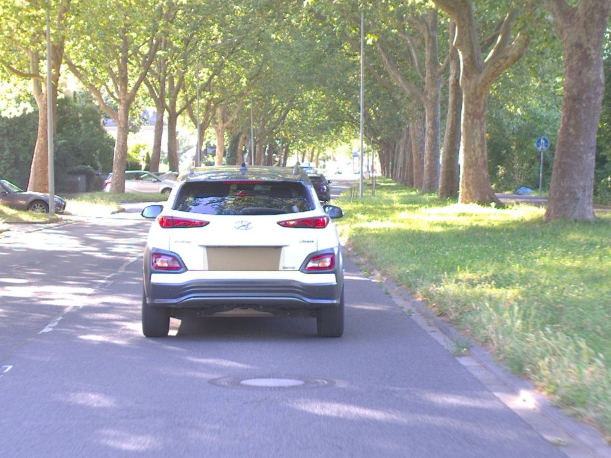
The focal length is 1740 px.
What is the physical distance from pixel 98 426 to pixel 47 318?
24.4 ft

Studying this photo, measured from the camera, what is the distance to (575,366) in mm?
11486

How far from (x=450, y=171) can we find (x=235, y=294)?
64283 millimetres

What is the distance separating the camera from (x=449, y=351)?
14743 millimetres

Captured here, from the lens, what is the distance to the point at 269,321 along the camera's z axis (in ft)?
50.6

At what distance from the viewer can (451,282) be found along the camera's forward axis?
68.3 ft

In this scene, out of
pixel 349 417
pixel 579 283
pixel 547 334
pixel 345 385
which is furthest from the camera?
pixel 579 283

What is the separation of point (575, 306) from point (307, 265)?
2.94 metres

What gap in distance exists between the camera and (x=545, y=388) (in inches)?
474

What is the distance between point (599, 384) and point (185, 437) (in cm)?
290

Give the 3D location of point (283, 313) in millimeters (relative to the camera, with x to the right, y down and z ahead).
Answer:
(-187, 726, 14989)

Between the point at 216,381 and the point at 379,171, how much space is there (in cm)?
6078

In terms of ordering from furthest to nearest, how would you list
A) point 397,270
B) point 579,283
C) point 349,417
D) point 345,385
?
point 397,270 > point 579,283 > point 345,385 > point 349,417

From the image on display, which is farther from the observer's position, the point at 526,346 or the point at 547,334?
the point at 547,334

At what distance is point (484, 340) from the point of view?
48.9 feet

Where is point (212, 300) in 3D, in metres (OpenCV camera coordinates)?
(-0.77, 0.60, 14.54)

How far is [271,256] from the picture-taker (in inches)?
574

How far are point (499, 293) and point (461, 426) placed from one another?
7.52 m

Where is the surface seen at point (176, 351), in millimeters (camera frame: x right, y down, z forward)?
(-1079, 1020, 14550)

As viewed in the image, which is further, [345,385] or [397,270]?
[397,270]

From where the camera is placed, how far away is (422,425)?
10.6 metres

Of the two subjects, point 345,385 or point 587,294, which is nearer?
point 345,385

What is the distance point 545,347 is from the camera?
13.6 metres
